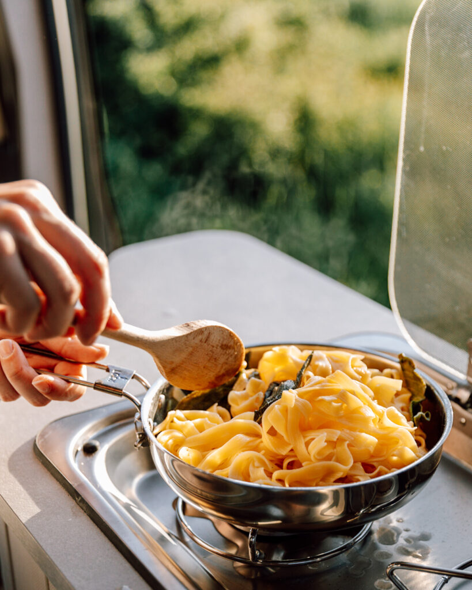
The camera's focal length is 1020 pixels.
Farther one, the stainless steel pan at <283, 499> or the metal pan handle clamp at <103, 384>?
[1] the stainless steel pan [2] the metal pan handle clamp
=> 2
Now find how far the stove burner grate at <267, 542> is from the wooden spoon at <188, 351>.
[1] 5.4 inches [2] 18.7 inches [3] 10.1 inches
=> 1
From this vantage point, how far off is the wooden spoon?
[1] 13.1 inches [2] 27.6 inches
=> 2
Quick one: depth of the stove burner grate at <267, 542>?
[1] 55.2 inches [2] 38.2 inches [3] 79.7 inches [4] 26.5 inches
=> 4
how far is it the cooked fettuccine pasta at <301, 423> to the point at <434, 328>
[1] 14.9 inches [2] 3.5 inches [3] 7.3 inches [4] 1.7 inches
=> 3
